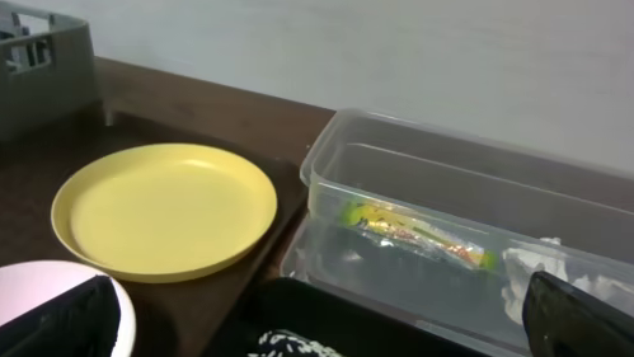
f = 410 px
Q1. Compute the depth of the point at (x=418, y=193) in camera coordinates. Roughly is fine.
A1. 389mm

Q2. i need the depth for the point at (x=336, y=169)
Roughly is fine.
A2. 352mm

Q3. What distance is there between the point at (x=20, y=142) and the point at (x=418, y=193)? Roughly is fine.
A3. 421mm

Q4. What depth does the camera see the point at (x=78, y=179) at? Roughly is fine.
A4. 366mm

